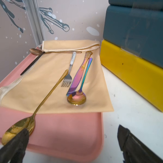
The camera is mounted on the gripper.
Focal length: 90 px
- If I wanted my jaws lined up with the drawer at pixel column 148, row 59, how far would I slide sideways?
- Right: 13.3 cm.
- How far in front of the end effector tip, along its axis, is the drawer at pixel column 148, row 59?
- 9.8 cm.
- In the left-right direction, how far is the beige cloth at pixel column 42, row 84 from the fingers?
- Left: 8.2 cm.
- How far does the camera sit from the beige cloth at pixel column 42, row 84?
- 24.4 cm.
